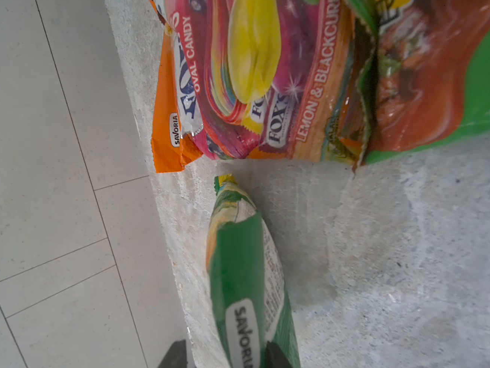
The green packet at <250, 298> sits 31 millimetres from the gripper's fingertips.
